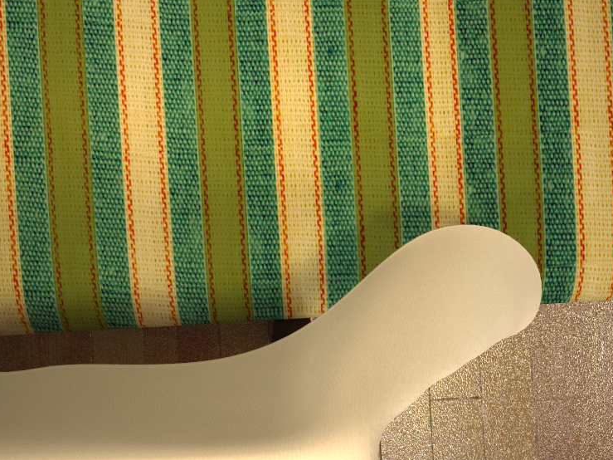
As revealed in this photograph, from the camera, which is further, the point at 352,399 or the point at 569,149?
the point at 569,149

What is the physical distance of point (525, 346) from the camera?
1.29 meters

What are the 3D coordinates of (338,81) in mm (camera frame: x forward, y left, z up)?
(924, -40, 186)

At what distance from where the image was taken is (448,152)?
930 millimetres

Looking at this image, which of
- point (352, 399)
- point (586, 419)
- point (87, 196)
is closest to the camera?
point (352, 399)

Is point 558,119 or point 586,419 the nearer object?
point 558,119

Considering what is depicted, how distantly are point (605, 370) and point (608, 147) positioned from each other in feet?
1.69

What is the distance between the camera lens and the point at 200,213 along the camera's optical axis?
3.03 feet

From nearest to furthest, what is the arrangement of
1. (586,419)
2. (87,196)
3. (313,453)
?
(313,453)
(87,196)
(586,419)

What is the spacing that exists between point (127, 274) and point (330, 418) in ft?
1.50

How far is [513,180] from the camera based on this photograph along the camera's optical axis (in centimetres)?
93

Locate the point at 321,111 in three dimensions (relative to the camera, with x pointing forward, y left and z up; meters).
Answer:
(0.92, -0.02, 0.15)

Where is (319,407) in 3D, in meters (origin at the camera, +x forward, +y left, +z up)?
(0.57, -0.01, -0.14)

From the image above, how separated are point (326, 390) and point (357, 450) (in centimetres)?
7

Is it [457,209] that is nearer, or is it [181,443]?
[181,443]

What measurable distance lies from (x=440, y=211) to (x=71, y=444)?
553 mm

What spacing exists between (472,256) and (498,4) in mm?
377

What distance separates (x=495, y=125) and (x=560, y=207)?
13 centimetres

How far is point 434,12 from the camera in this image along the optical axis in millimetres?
926

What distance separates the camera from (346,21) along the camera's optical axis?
923mm

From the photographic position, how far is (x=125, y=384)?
0.70m

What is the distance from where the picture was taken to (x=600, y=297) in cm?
97

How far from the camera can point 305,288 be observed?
3.08 feet
